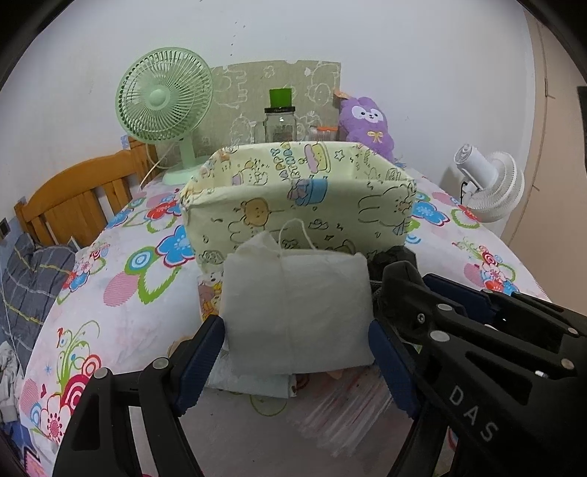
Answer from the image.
distance camera to the pale yellow cartoon-print fabric box near (293, 206) (centimeters) = 17
camera range to the green fan near (163, 99) (centimeters) = 32
the purple plush near (367, 124) camera range (centimeters) = 51
nearest to cam (pixel (384, 366)|pixel (331, 354)) = pixel (384, 366)
spatial distance the white soft pouch near (296, 310) to the green fan near (163, 99) (centimeters) = 45
